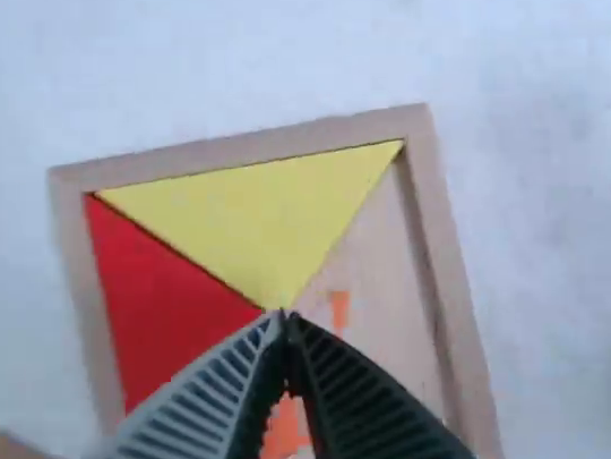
From where the picture was taken, the surface at (x=6, y=188) is about 167 mm away.
Looking through the camera, the large red triangle @ (x=156, y=296) is about 159 mm away.
The range from the camera to the square wooden tray @ (x=441, y=261) is 161 mm.
The large yellow triangle @ (x=255, y=214) lies at roughly 159 mm from the camera.
The estimated distance from the square wooden tray @ (x=441, y=261) to the large red triangle @ (x=156, y=296) is 90 mm.
Along the camera's viewing axis, the surface at (x=147, y=153) is 162 mm out.
